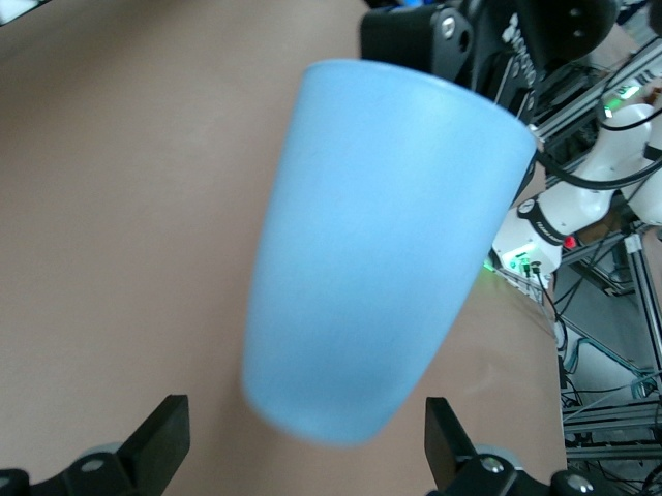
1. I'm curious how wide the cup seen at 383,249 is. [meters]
0.093
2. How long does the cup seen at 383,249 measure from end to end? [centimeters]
15.4
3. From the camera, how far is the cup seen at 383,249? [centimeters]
14.9
